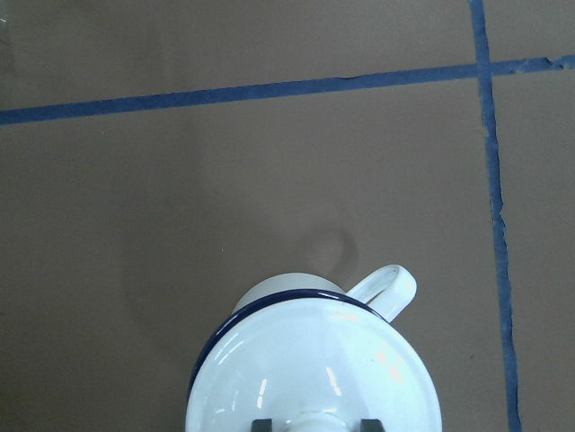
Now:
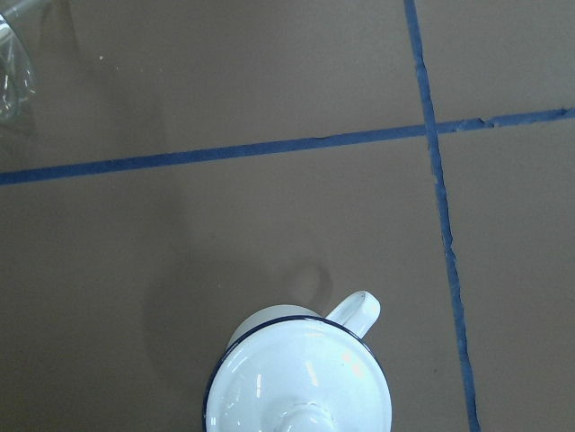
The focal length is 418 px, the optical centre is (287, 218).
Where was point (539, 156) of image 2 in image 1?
out of view
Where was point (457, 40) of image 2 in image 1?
out of view
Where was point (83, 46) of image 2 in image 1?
out of view
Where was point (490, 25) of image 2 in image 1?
out of view
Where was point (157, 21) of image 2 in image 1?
out of view
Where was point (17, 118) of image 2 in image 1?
out of view
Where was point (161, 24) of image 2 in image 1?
out of view
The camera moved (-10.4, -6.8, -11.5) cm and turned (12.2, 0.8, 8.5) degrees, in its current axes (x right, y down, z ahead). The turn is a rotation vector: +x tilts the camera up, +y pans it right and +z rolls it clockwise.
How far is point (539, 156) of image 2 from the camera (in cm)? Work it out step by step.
Match in image 1: out of view, so can't triangulate
Estimated depth ~ 39.2 cm
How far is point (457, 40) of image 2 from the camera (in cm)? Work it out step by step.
Match in image 1: out of view, so can't triangulate
Estimated depth ~ 39.8 cm
